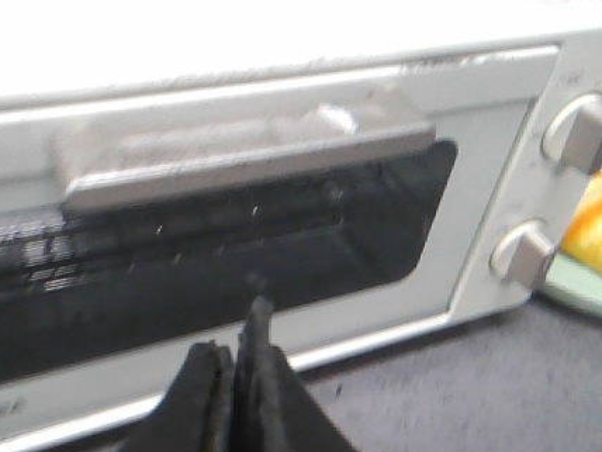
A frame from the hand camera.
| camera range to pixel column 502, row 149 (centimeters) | 33 |
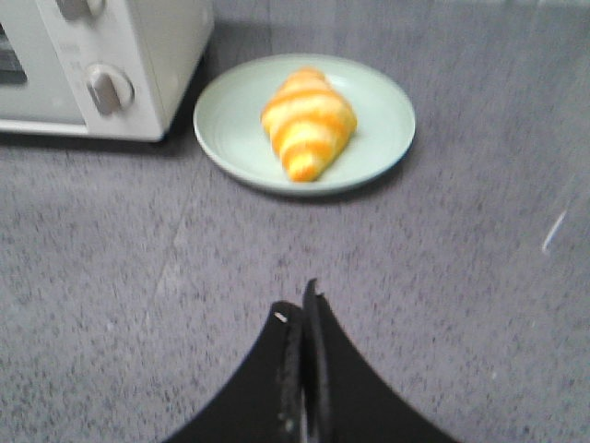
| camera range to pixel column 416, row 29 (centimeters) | 57 |
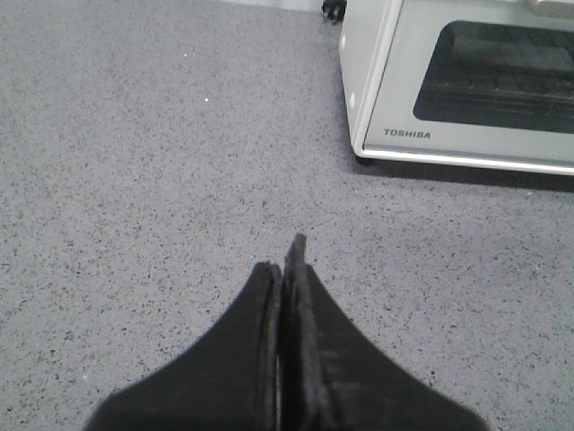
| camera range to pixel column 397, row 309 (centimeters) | 32 |
